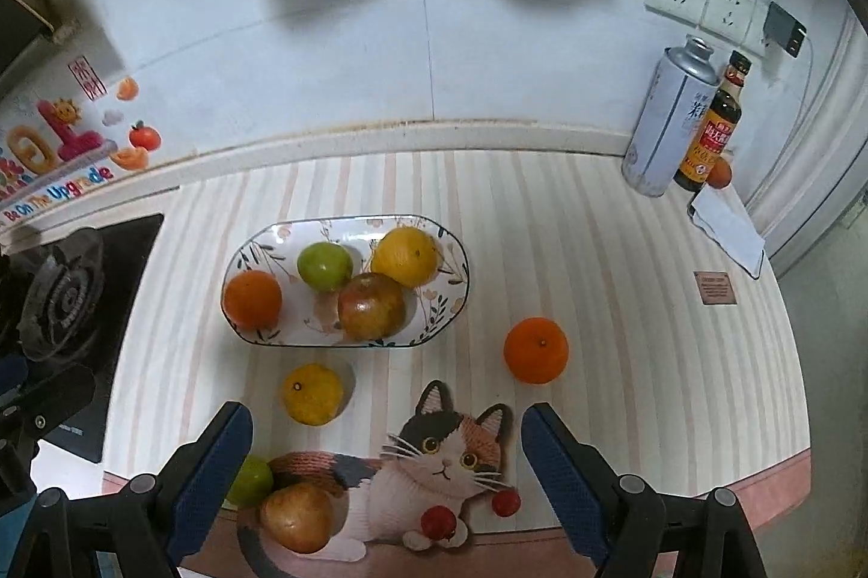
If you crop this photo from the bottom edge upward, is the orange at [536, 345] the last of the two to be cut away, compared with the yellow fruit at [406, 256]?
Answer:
No
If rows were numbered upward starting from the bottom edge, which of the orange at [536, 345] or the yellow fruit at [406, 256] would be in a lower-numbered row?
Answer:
The orange
